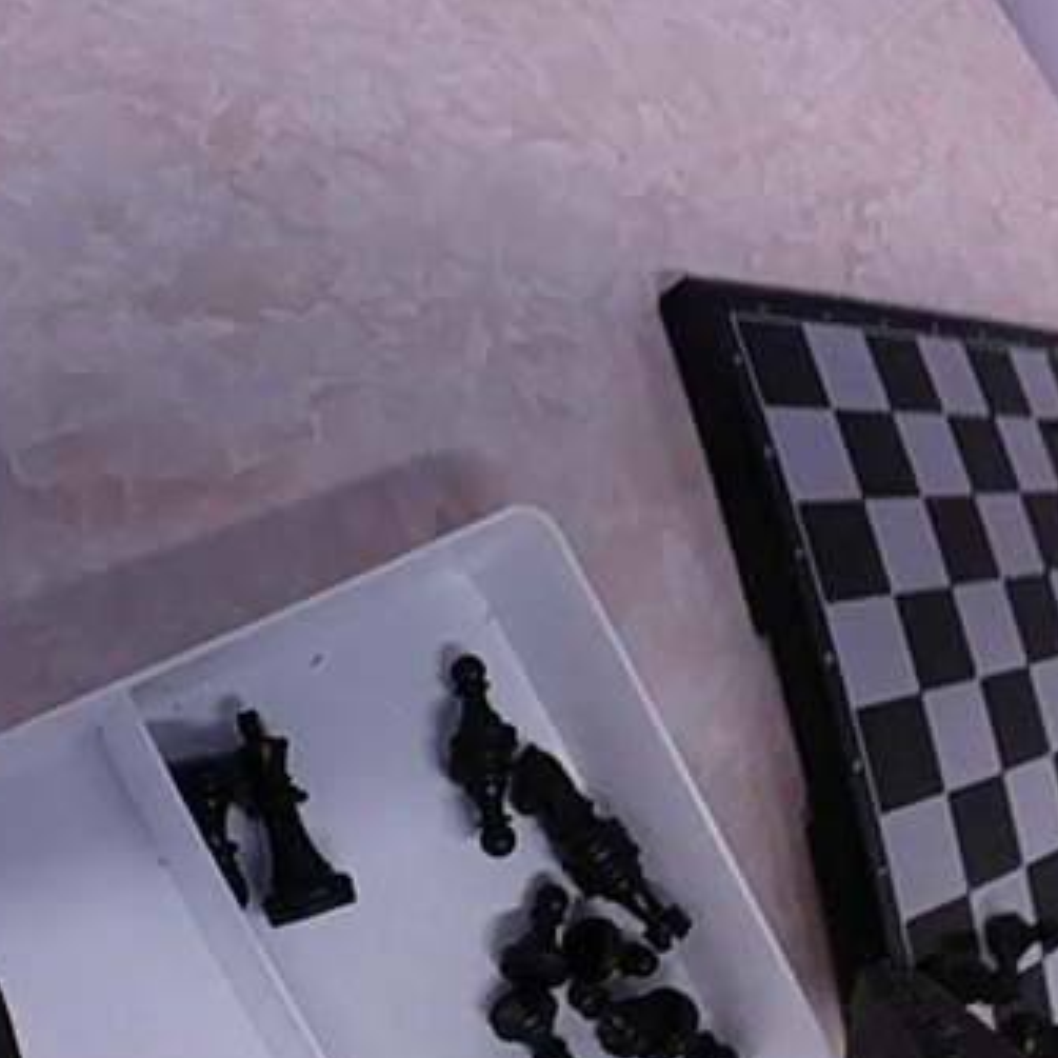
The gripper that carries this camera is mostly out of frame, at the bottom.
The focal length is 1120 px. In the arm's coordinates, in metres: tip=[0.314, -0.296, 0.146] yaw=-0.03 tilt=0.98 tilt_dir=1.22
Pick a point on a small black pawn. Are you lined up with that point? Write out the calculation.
Small black pawn: at (525, 1012)
Spot straight below the gripper: (141, 1021)
Offset right in the picture ≈ 0.084 m
Offset up in the picture ≈ 0.003 m
Picture right, in the arm's axes = (cos(yaw), sin(yaw)) = (cos(-0.03), sin(-0.03)) = (1.000, -0.030)
Picture up, in the arm's axes = (-sin(yaw), cos(yaw)) = (0.030, 1.000)
Move = offset right * picture right + offset up * picture up = 0.084 * (1.000, -0.030) + 0.003 * (0.030, 1.000) = (0.084, 0.000) m
Target = tip + move = (0.314, -0.296) + (0.084, 0.000) = (0.398, -0.296) m
Length of the move = sqrt(0.084^2 + 0.000^2) = 0.084 m
Lined up (within 0.02 m)? 0.084 >= 0.02, so no
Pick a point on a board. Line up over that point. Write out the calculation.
Board: at (996, 743)
Spot straight below the gripper: (141, 1021)
Offset right in the picture ≈ 0.258 m
Offset up in the picture ≈ 0.071 m
Picture right, in the arm's axes = (cos(yaw), sin(yaw)) = (cos(-0.03), sin(-0.03)) = (1.000, -0.030)
Picture up, in the arm's axes = (-sin(yaw), cos(yaw)) = (0.030, 1.000)
Move = offset right * picture right + offset up * picture up = 0.258 * (1.000, -0.030) + 0.071 * (0.030, 1.000) = (0.260, 0.063) m
Target = tip + move = (0.314, -0.296) + (0.260, 0.063) = (0.574, -0.233) m
Length of the move = sqrt(0.260^2 + 0.063^2) = 0.268 m
Lined up before moving (within 0.02 m)? 0.268 >= 0.02, so no
